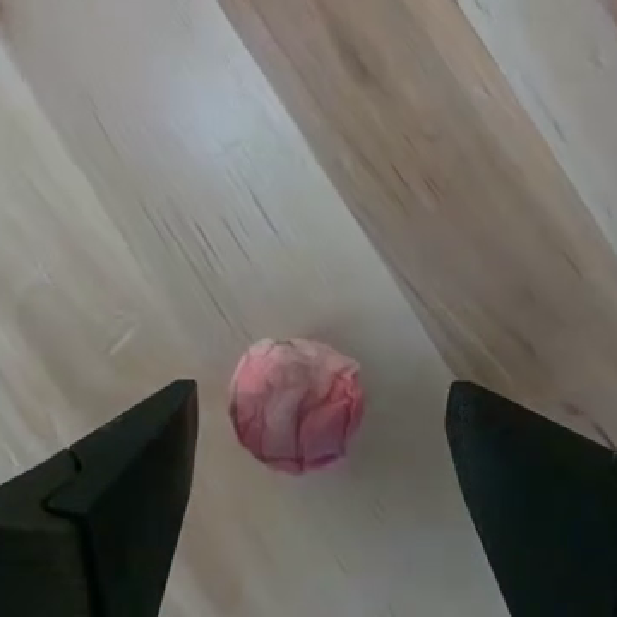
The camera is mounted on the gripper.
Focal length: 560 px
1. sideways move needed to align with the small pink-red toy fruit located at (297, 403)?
Left: 0.008m
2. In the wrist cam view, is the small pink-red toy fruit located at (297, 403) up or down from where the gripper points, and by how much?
Up: 0.006m
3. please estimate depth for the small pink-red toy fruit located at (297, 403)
0.100m
